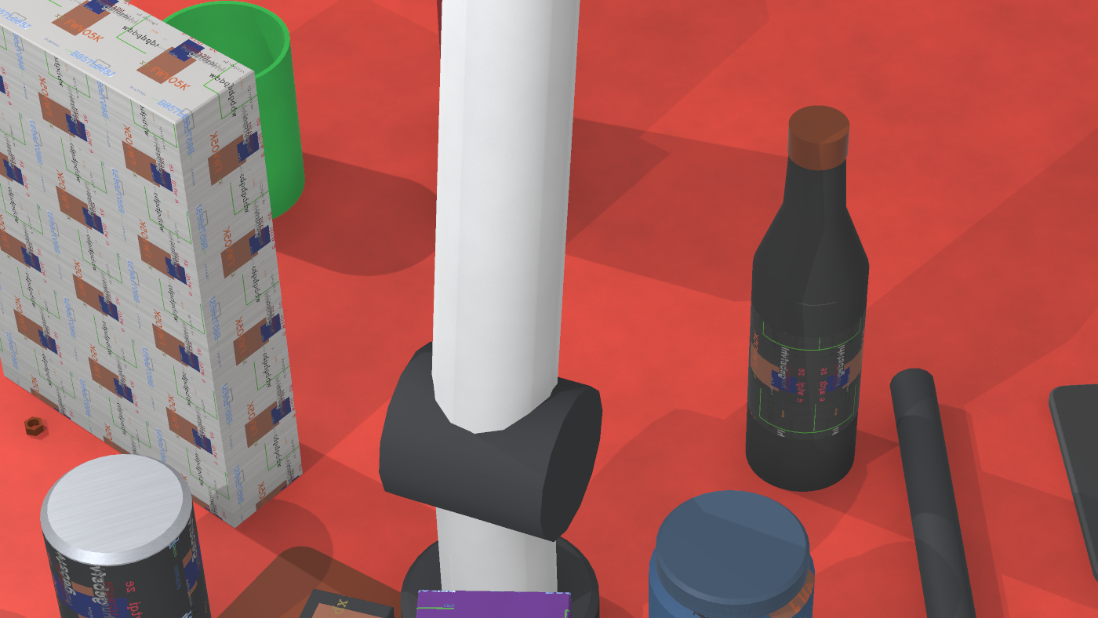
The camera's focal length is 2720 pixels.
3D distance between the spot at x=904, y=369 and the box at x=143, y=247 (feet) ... 1.5
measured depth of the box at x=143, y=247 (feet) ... 4.5
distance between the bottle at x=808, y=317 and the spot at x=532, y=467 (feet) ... 0.7
